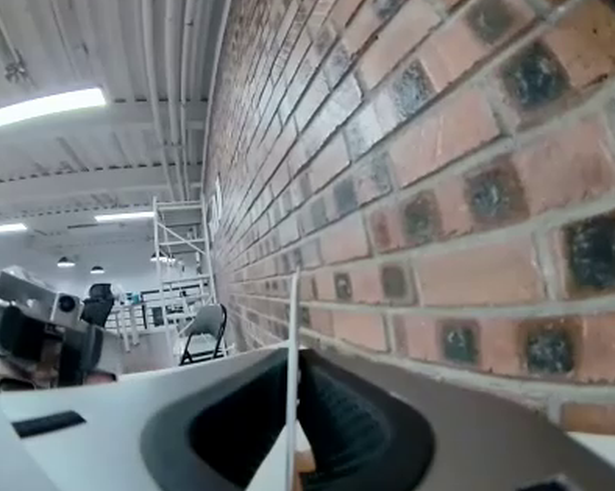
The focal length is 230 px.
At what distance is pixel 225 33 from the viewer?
1.01m

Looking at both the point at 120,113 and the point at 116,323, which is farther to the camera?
the point at 116,323

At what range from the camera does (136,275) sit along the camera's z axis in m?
4.20

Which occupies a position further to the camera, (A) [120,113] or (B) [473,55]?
(A) [120,113]

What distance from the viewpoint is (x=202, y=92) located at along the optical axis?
6.824ft

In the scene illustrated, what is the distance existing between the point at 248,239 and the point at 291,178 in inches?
17.47

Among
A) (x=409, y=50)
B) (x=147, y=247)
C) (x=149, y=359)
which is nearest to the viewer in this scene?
(x=409, y=50)

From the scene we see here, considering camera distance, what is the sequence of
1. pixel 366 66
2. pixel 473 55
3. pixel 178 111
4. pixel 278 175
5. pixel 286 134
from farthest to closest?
pixel 178 111 > pixel 278 175 > pixel 286 134 > pixel 366 66 > pixel 473 55

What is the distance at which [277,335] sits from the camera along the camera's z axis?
673 millimetres

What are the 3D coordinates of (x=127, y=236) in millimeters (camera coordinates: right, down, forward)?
(-3662, -128, 4064)

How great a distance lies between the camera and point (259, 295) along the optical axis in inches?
31.82

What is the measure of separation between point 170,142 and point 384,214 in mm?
2850

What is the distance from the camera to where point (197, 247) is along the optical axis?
261.1 centimetres

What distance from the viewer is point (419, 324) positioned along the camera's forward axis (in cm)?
22.8

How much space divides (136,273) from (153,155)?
2.62 meters

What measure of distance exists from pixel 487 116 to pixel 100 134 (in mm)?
3630

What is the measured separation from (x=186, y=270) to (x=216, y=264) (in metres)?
0.81

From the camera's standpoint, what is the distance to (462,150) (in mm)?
162

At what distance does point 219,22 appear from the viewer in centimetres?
134.5

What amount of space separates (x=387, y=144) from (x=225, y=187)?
3.831ft

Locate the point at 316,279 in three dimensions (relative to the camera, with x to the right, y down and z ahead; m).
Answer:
(0.015, 0.062, 0.420)

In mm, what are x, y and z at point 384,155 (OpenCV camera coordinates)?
(85, -98, 239)

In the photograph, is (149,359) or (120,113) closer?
(120,113)
